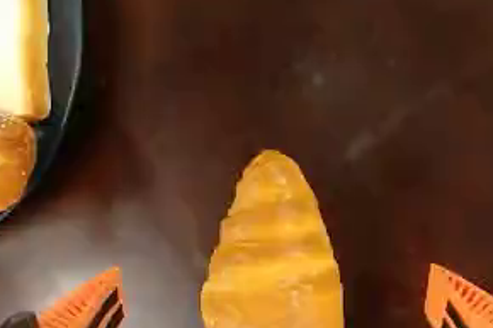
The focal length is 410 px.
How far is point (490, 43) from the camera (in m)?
0.18
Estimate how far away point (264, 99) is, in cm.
21.3
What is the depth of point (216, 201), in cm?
22.2
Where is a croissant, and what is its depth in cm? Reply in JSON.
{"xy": [271, 293], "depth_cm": 17.2}
